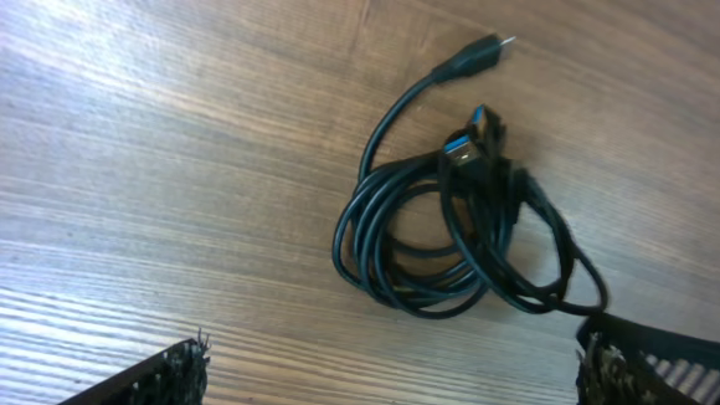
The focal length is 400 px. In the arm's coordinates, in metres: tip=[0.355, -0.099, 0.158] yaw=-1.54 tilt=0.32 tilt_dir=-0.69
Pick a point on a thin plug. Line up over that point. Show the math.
Thin plug: pixel (497, 47)
Spot straight below the gripper: (340, 225)
Gap right in the picture ≈ 0.093 m
Gap up in the picture ≈ 0.106 m
Picture right, in the arm's axes = (cos(yaw), sin(yaw)) = (cos(-1.54), sin(-1.54)) = (0.031, -1.000)
Picture up, in the arm's axes = (-sin(yaw), cos(yaw)) = (1.000, 0.031)
Move = gap right * picture right + gap up * picture up = 0.093 * (0.031, -1.000) + 0.106 * (1.000, 0.031) = (0.109, -0.090) m
Target = tip + move = (0.355, -0.099) + (0.109, -0.090) = (0.464, -0.189) m
Length of the move = sqrt(0.109^2 + (-0.090)^2) = 0.141 m
Lined up already (within 0.02 m)? 0.141 >= 0.02, so no
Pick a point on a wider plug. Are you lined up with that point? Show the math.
Wider plug: pixel (478, 124)
Spot straight below the gripper: (340, 225)
Gap right in the picture ≈ 0.079 m
Gap up in the picture ≈ 0.061 m
Picture right, in the arm's axes = (cos(yaw), sin(yaw)) = (cos(-1.54), sin(-1.54)) = (0.031, -1.000)
Picture up, in the arm's axes = (-sin(yaw), cos(yaw)) = (1.000, 0.031)
Move = gap right * picture right + gap up * picture up = 0.079 * (0.031, -1.000) + 0.061 * (1.000, 0.031) = (0.063, -0.077) m
Target = tip + move = (0.355, -0.099) + (0.063, -0.077) = (0.418, -0.176) m
Length of the move = sqrt(0.063^2 + (-0.077)^2) = 0.099 m
Lined up (within 0.02 m)? 0.099 >= 0.02, so no
